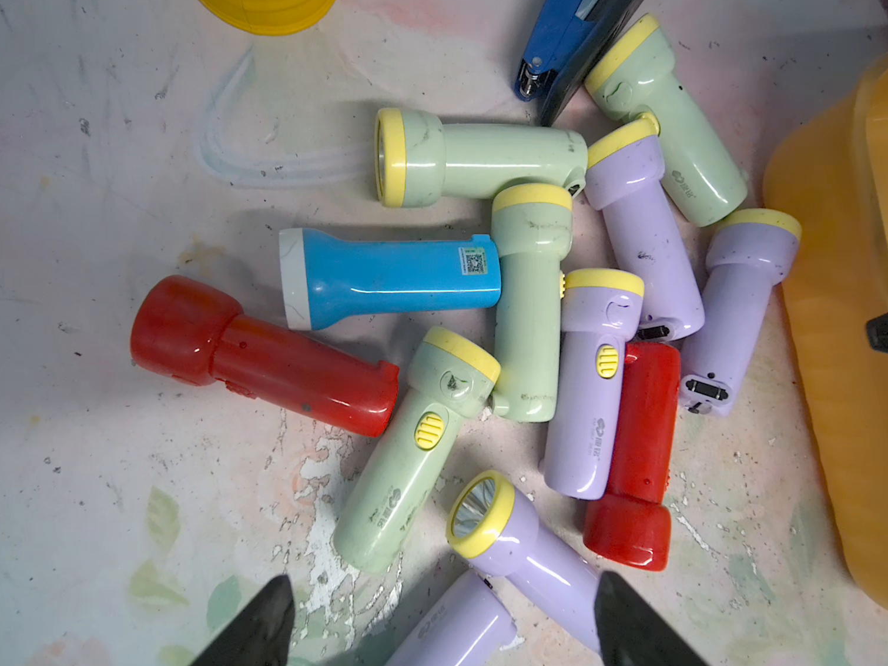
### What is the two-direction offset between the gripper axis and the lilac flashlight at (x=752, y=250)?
right: 19.0 centimetres and up: 3.2 centimetres

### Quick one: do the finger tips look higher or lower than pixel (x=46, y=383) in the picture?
lower

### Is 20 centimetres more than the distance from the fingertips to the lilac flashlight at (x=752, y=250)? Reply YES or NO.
NO

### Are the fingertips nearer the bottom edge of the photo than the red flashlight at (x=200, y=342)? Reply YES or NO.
YES

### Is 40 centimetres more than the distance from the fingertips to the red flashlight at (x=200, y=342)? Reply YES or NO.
YES

